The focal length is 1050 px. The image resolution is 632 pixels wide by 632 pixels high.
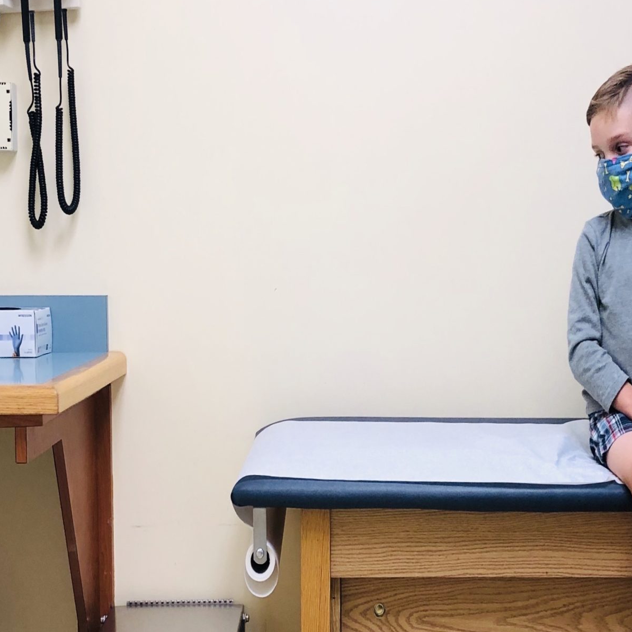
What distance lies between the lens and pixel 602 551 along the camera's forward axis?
60.0 inches

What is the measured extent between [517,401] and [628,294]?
15.7 inches

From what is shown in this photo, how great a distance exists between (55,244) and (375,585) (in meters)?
0.93

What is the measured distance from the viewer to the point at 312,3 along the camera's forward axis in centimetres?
201

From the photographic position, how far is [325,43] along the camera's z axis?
6.59 feet

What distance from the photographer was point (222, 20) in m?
2.01

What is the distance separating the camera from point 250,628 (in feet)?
6.65

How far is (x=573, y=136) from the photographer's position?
6.51 ft

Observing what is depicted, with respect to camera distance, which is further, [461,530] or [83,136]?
[83,136]

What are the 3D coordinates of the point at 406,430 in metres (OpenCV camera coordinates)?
(0.15, 0.20, 1.77)

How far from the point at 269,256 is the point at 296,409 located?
298 millimetres

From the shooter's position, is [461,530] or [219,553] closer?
[461,530]

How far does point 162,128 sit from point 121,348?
424mm

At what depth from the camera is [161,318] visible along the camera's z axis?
6.66 ft

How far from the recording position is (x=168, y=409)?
2.03 metres

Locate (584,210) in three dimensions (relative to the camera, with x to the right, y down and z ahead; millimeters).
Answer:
(506, -197, 1981)

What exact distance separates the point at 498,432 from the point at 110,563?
2.70 feet

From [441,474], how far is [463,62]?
2.84 ft

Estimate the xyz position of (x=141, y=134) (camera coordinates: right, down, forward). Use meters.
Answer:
(-0.33, -0.34, 2.03)

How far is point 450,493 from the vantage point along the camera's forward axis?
1.47 meters

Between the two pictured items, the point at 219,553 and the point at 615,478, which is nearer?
the point at 615,478
